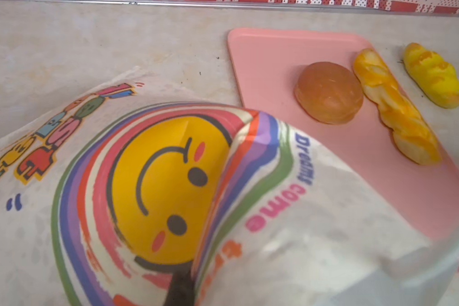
Query: If the yellow loaf near (414, 138) started tipping sideways toward the round brown bun near (329, 97), which side of the yellow loaf near (414, 138), right or left as the camera sees it, would need a brace?
A. right
B. left
Result: B
Query: In the camera's image, would moving the yellow loaf near (414, 138) straight to the left head it toward the round brown bun near (329, 97)?
A. yes
B. no
Result: A
Query: Scanning the photo from its right edge to its left, does the centre come after or before the pink tray near (432, 195)?
A. before
B. after
Result: B
